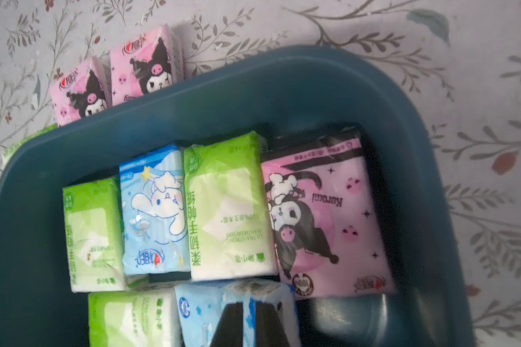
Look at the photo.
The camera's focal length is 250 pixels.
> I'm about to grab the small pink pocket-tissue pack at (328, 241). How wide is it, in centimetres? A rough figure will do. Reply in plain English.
Edge to edge, the small pink pocket-tissue pack at (328, 241) spans 5 centimetres.
